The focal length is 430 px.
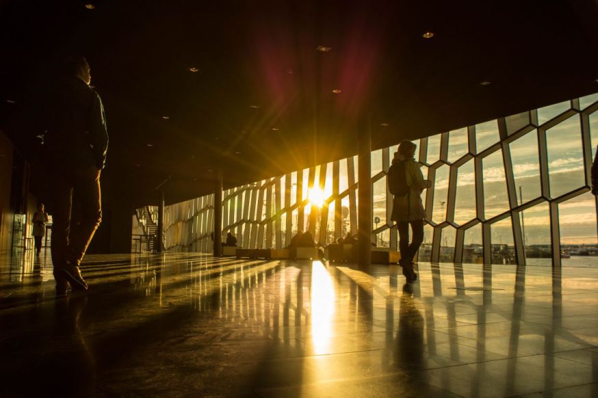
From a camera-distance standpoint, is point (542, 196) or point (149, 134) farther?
point (149, 134)

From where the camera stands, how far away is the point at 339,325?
2.11m

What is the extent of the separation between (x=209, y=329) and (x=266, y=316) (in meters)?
0.45

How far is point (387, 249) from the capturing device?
1152 cm

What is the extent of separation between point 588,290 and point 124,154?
53.3ft

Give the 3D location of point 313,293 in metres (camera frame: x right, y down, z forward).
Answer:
(0.12, 0.78, 3.56)

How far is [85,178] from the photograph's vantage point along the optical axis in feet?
10.6

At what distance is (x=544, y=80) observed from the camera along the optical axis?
29.7ft

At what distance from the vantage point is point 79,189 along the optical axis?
10.6 feet

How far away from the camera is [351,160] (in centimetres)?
1778

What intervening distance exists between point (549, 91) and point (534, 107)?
1190 millimetres

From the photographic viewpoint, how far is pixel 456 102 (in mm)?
10656

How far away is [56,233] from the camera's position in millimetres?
3264

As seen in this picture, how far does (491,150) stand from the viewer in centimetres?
1254

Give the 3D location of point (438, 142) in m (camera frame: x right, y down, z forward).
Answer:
(4.64, -1.87, 14.39)

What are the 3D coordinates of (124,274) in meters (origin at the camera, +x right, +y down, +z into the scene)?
(-2.37, 1.03, 5.91)

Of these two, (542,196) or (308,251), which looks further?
(308,251)

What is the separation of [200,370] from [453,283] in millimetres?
3976

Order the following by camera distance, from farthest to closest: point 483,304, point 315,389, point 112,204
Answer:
point 112,204
point 483,304
point 315,389

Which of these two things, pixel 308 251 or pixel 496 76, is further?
pixel 308 251

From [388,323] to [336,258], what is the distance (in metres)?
10.6

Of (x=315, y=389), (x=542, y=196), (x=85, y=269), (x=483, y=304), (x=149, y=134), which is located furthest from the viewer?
(x=149, y=134)

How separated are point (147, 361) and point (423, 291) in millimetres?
2900
